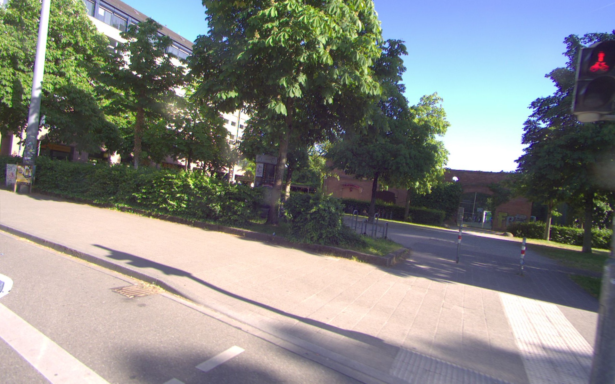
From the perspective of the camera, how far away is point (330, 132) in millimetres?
13488

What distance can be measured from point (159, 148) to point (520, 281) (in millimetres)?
27438

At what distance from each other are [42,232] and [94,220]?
7.56ft

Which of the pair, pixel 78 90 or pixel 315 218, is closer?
pixel 315 218

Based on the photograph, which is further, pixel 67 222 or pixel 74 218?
pixel 74 218

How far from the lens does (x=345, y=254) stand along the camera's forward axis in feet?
25.3

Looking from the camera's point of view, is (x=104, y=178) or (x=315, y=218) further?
(x=104, y=178)

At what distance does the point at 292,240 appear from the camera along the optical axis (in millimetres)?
8346

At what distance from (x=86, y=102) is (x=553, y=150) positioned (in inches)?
926

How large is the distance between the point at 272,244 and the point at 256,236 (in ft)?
2.38

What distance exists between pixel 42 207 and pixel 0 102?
7.97 metres

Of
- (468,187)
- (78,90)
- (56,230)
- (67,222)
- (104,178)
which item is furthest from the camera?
(468,187)

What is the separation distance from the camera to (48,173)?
14.4m

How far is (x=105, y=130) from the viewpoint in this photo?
57.7 feet

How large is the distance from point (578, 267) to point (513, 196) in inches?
784

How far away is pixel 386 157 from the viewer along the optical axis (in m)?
18.1

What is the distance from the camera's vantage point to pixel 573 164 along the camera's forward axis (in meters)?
14.3

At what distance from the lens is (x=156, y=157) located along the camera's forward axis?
31.8m

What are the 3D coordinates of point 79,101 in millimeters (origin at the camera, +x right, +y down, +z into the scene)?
(-11993, -4977, 16548)

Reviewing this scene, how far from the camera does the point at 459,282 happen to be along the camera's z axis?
6716 mm

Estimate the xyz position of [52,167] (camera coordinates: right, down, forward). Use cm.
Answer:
(-1175, -145, 1448)

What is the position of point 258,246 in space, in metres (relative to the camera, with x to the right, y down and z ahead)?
(-1.28, 1.13, 8.03)

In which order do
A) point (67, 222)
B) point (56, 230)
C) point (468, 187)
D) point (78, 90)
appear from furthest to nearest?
1. point (468, 187)
2. point (78, 90)
3. point (67, 222)
4. point (56, 230)
